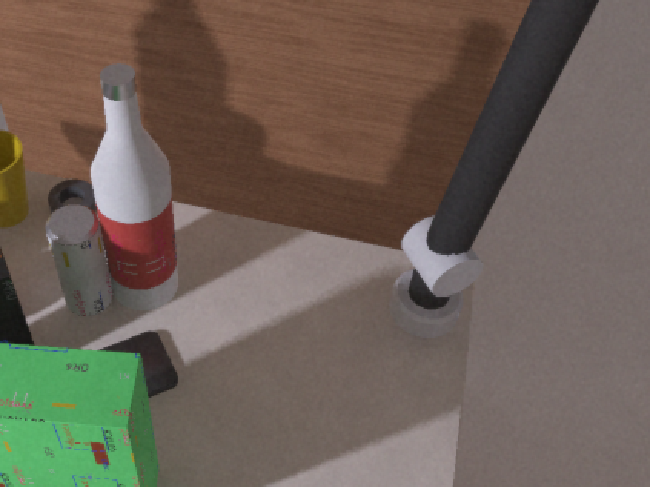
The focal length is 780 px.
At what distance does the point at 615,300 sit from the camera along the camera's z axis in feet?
5.611

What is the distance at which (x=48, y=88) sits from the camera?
119.9 cm

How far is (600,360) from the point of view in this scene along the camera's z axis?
5.294 ft

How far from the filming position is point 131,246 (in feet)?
2.496

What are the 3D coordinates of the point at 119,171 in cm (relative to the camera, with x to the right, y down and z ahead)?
(-18.8, -6.6, 69.3)

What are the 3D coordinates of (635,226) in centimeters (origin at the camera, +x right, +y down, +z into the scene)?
(67.4, -3.9, 184.6)

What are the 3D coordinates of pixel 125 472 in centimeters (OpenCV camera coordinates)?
(-15.6, 17.9, 59.7)

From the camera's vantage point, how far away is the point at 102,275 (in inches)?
31.45

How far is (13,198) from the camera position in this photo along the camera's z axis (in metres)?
0.867

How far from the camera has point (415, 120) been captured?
1.116m

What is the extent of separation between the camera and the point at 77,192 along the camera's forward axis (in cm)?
93.6

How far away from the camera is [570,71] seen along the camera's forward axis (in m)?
2.182
